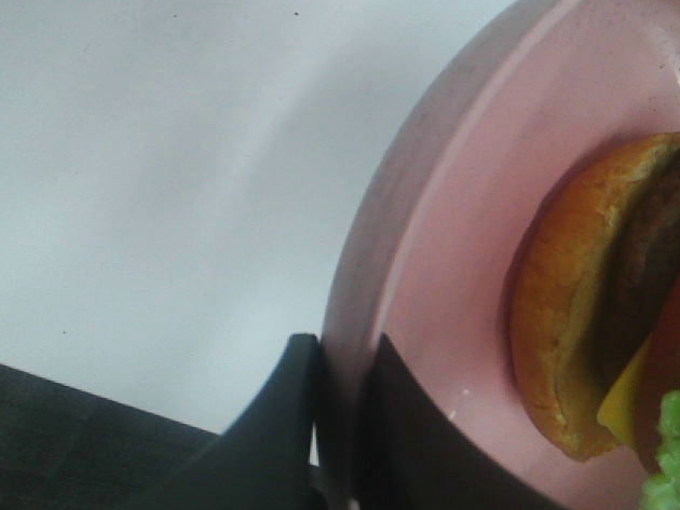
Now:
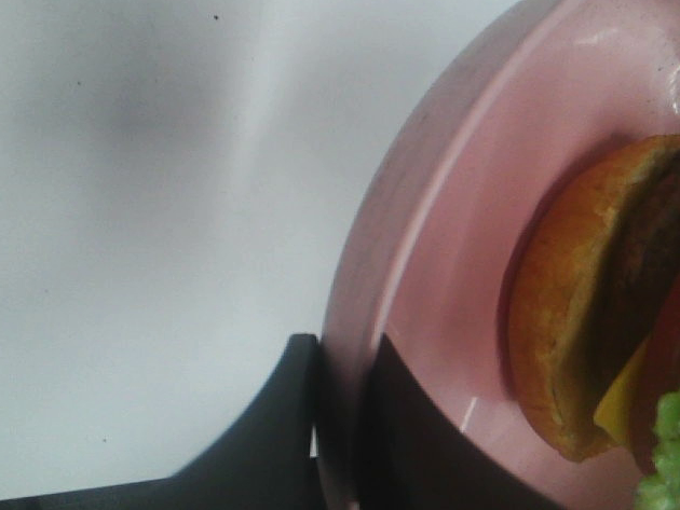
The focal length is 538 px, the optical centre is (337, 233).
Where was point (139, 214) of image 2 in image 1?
[169, 139]
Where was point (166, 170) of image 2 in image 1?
[202, 112]
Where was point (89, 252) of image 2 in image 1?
[118, 154]
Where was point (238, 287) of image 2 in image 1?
[227, 235]
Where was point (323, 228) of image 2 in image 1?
[313, 213]
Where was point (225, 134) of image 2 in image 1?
[258, 102]
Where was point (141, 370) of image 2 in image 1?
[123, 275]
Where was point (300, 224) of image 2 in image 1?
[295, 203]
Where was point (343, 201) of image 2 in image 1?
[337, 197]
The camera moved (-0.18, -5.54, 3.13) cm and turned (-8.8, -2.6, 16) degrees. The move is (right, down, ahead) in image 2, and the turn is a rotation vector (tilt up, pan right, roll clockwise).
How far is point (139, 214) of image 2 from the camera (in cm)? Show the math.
Same point in image 1: (169, 139)
Lens distortion: small
With the camera's turn undone = (169, 139) rotated by (8.8, 2.6, -16) degrees = (159, 102)
Disparity in y = 102 − 214 = -112 px
Pixels from centre = 102 − 233 = -131 px
Depth = (focal length × move down − pixels from centre × move ahead) ÷ disparity = (538 × (-5.54) − (-131) × 3.13) ÷ (-112) = (-2980.52 − (-410.03)) ÷ (-112) = -2570.49 ÷ (-112) = 23.0 cm
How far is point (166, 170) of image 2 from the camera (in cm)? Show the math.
Same point in image 1: (202, 112)
Lens distortion: small
With the camera's turn undone = (202, 112) rotated by (8.8, 2.6, -16) degrees = (182, 65)
Disparity in y = 65 − 170 = -105 px
Pixels from centre = 65 − 233 = -168 px
Depth = (focal length × move down − pixels from centre × move ahead) ÷ disparity = (538 × (-5.54) − (-168) × 3.13) ÷ (-105) = (-2980.52 − (-525.84)) ÷ (-105) = -2454.68 ÷ (-105) = 23.4 cm
